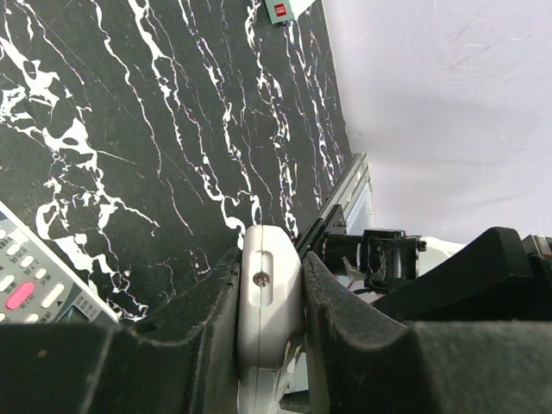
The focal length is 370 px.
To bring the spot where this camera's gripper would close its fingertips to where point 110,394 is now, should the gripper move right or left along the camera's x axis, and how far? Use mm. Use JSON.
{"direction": "left", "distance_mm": 16}

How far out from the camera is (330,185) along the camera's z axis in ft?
2.014

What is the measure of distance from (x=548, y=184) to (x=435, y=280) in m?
0.645

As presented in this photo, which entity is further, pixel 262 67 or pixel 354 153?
pixel 354 153

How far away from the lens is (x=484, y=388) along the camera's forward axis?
0.099 ft

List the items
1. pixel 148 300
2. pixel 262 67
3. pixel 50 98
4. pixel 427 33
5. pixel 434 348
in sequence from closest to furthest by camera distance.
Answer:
1. pixel 434 348
2. pixel 50 98
3. pixel 148 300
4. pixel 262 67
5. pixel 427 33

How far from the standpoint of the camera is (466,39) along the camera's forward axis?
0.586 meters

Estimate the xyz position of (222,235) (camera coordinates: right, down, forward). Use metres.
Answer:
(-0.050, 0.027, 0.357)

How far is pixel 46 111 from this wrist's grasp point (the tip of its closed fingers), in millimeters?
162

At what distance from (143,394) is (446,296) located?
135 millimetres

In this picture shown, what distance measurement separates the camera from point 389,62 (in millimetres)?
654

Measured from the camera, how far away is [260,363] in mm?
104

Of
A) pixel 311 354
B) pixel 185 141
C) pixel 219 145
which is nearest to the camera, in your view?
pixel 311 354

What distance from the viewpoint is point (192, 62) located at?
321 millimetres

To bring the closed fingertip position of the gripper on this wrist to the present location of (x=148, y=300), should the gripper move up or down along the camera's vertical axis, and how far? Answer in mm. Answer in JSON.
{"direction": "down", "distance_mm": 51}

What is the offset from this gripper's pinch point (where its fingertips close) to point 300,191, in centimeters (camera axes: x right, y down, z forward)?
(3.5, -4.1, 36.3)

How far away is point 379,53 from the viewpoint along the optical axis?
2.140 feet

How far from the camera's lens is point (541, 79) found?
57.0cm

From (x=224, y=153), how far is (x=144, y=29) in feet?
0.411

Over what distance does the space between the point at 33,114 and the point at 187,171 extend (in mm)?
127

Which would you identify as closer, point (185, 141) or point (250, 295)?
point (250, 295)

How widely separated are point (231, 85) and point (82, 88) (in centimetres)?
16.5

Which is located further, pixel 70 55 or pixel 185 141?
pixel 185 141

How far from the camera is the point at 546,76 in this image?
1.853ft

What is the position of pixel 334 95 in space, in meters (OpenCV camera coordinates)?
(0.099, -0.189, 0.631)

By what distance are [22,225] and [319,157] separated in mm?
440

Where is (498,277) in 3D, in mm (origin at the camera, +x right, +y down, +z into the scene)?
(80, 25, 133)
